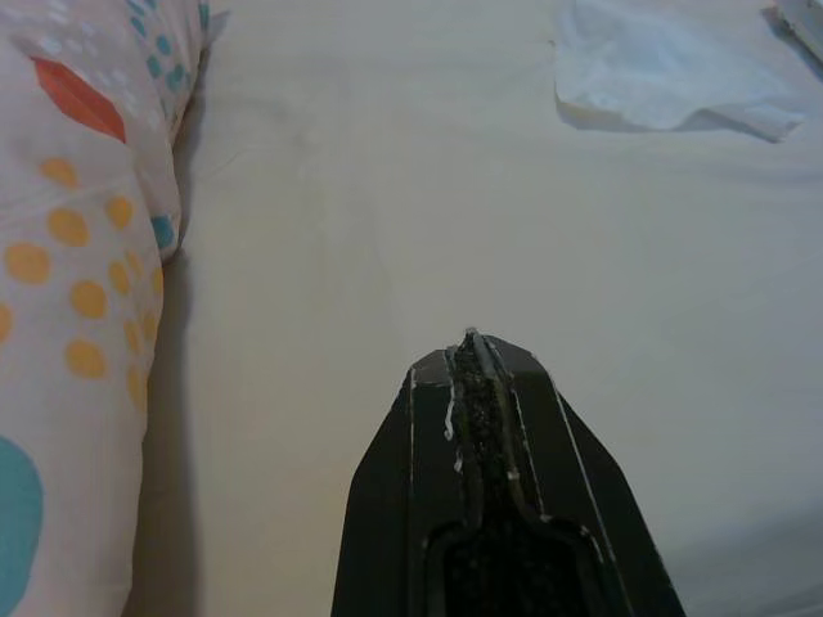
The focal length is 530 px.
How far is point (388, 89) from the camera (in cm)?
37.4
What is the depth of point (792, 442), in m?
0.17
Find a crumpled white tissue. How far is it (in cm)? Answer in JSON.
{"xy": [662, 64], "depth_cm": 29.3}
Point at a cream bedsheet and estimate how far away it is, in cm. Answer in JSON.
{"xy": [386, 230], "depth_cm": 28.3}
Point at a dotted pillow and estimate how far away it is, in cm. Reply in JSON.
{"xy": [77, 256], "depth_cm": 18.6}
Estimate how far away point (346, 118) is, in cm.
36.5
